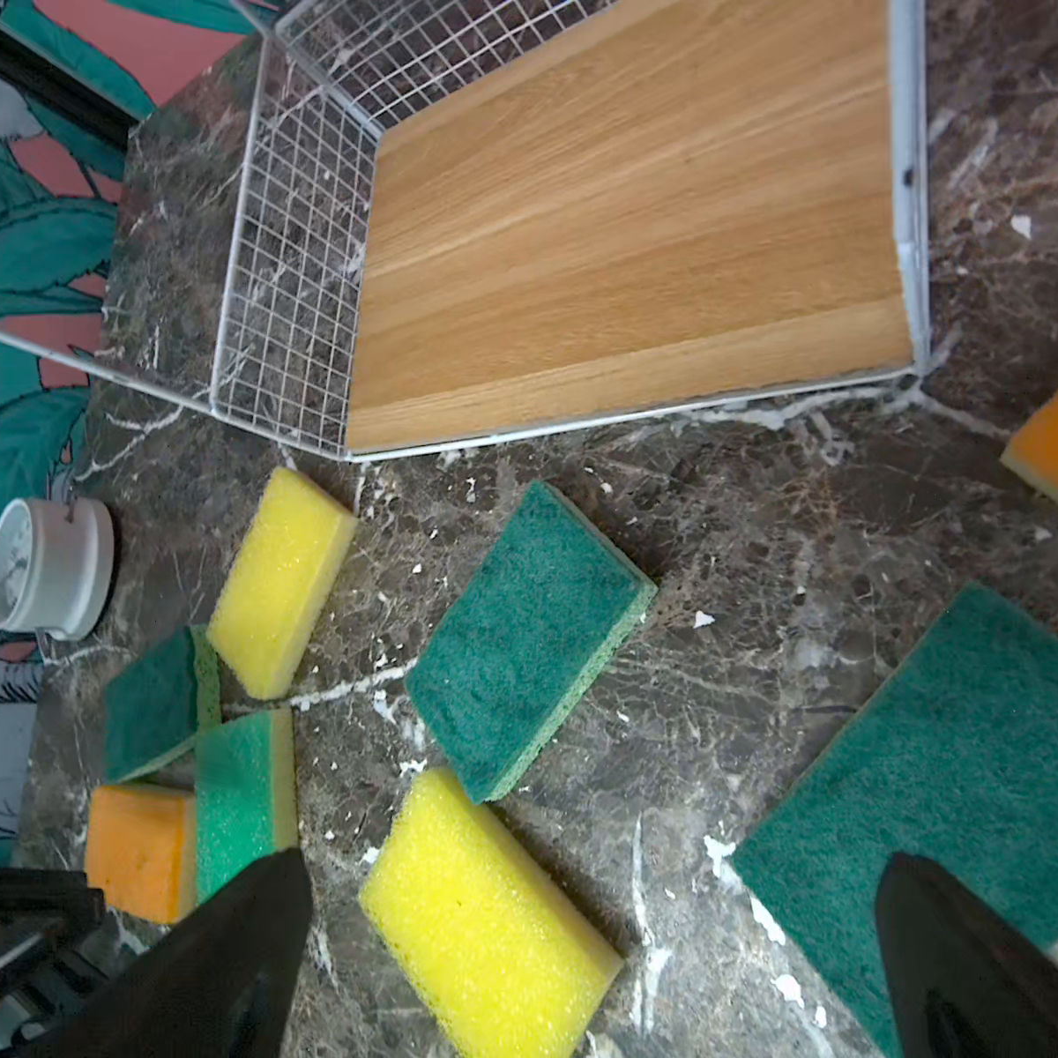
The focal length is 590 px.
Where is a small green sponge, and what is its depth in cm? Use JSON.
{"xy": [556, 597], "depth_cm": 24.8}
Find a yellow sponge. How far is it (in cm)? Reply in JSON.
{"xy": [510, 964], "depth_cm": 23.6}
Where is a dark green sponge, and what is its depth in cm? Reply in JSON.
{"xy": [1003, 765], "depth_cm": 16.5}
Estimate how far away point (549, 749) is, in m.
0.265
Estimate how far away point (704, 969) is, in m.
0.218
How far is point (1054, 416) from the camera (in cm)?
17.0
